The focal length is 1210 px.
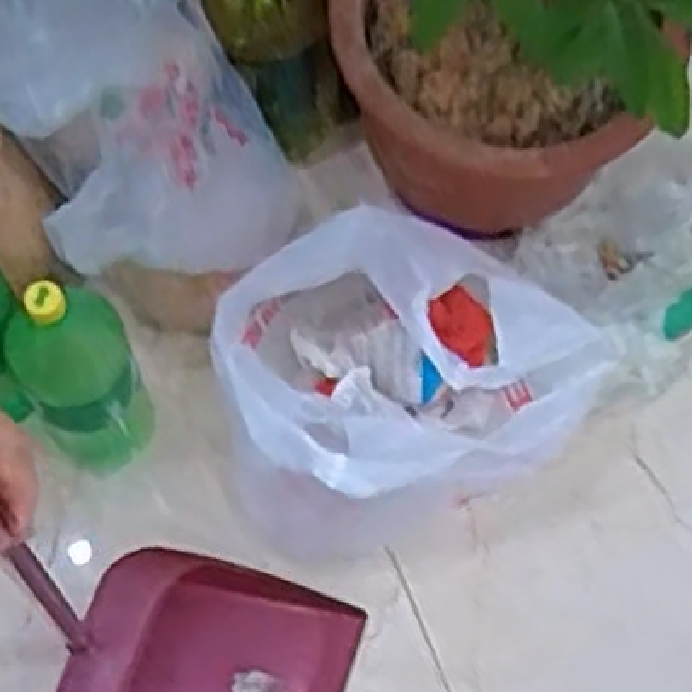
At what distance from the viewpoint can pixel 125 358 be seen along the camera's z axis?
1.063 m

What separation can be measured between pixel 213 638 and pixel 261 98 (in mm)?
542

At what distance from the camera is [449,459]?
102.5 cm

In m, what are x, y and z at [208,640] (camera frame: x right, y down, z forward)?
(-0.130, 0.279, 1.130)

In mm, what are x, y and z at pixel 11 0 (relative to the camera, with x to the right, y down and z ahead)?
(-264, -270, 996)

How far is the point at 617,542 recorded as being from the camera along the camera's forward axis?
1218 mm

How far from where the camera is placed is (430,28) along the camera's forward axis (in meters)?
0.958

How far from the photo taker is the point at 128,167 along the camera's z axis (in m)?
1.034

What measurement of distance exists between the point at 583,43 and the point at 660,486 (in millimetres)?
509

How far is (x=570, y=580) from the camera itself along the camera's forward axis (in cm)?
120.2

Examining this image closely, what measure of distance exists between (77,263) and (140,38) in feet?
0.691

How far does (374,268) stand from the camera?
1.108 metres

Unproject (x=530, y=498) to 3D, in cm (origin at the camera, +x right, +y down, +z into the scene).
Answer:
(19.3, 16.0, 125.3)

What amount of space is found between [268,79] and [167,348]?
30.0cm

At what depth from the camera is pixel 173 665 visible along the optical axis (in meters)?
1.127

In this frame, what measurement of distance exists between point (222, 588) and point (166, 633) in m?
0.068

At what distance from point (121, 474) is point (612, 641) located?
52.0 cm

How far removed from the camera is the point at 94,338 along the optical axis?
1055 millimetres
